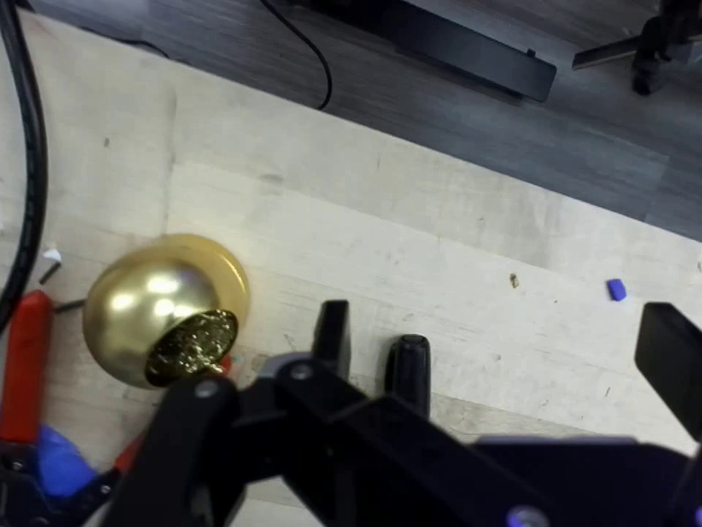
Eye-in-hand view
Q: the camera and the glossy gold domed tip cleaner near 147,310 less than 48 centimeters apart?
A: yes
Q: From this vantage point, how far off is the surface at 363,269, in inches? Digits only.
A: 11.9
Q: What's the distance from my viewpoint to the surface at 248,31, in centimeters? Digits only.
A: 114.5
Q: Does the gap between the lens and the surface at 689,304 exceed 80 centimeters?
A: no
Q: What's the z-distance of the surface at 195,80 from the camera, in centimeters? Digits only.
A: 27.5
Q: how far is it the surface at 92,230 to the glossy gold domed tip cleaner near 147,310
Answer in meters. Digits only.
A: 0.085
